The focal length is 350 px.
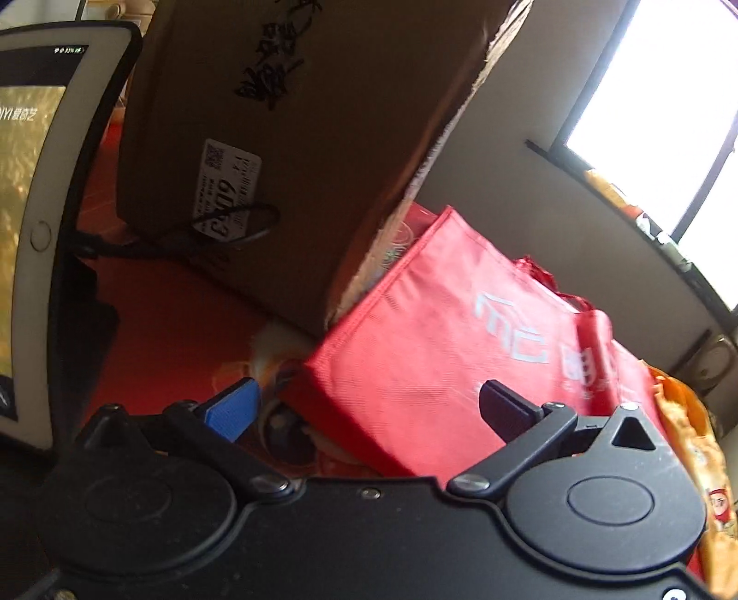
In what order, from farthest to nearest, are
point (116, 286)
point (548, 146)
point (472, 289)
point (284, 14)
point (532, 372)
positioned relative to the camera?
point (548, 146) → point (472, 289) → point (532, 372) → point (116, 286) → point (284, 14)

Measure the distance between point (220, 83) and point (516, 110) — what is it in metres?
1.171

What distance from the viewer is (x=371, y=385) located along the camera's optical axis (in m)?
0.182

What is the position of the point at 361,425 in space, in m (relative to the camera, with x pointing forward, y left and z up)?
(0.160, 0.004, -0.060)

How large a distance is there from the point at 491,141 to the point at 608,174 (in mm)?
523

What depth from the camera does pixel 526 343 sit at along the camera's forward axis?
332 millimetres

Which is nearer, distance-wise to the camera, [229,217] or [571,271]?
[229,217]

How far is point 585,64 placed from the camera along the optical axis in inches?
32.24

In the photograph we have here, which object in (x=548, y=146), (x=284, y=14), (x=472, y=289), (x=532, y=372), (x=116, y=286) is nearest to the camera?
(x=284, y=14)

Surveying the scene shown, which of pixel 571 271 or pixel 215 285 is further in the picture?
pixel 571 271

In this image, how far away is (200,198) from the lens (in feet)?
0.590

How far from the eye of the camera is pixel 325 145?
0.152 m

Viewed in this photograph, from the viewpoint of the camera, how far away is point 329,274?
189 mm

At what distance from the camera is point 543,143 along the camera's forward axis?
1.010m

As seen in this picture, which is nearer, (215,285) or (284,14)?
(284,14)

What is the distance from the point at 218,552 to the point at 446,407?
183 mm

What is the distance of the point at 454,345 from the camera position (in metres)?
0.260

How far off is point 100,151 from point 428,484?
41.9 cm

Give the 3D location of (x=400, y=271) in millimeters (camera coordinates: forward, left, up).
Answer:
(289, -26, 25)

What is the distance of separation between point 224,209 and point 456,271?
0.825ft

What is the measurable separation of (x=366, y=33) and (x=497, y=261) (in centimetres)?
38.0

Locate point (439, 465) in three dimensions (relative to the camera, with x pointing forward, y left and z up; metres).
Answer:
(0.172, -0.039, -0.091)

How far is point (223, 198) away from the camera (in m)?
0.178
